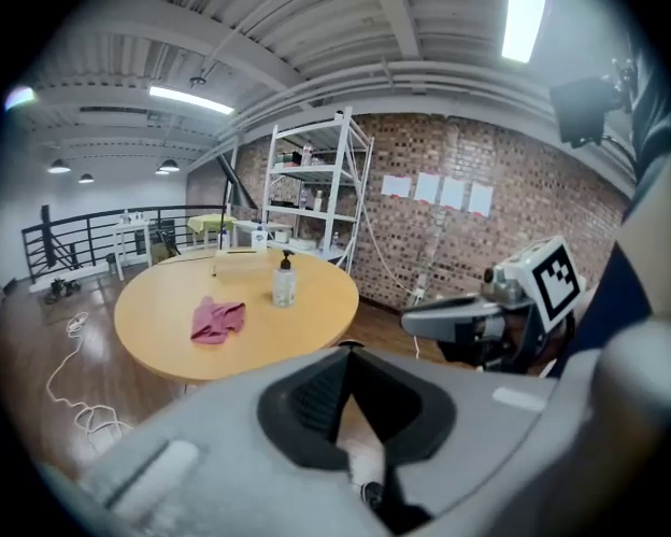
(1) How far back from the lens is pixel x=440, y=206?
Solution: 51.8 in from the camera.
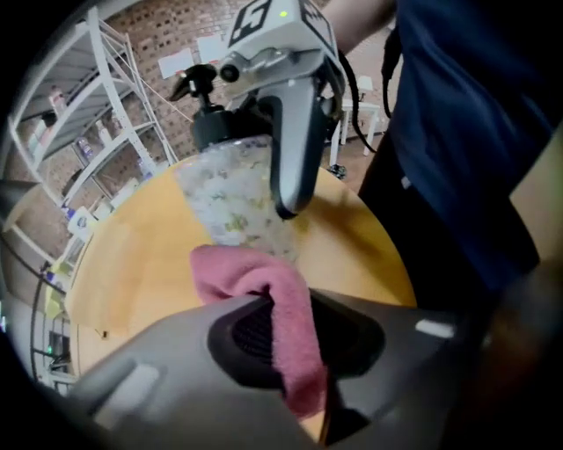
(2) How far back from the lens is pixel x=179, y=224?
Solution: 8.2 in from the camera.
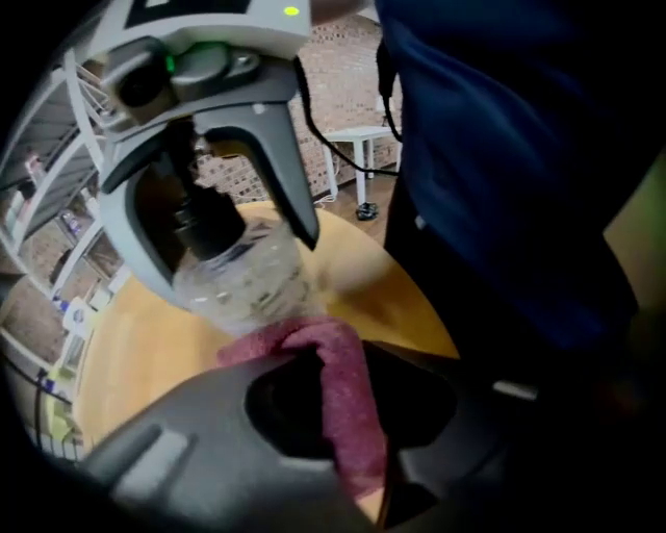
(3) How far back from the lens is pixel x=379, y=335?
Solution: 5.5 in from the camera.
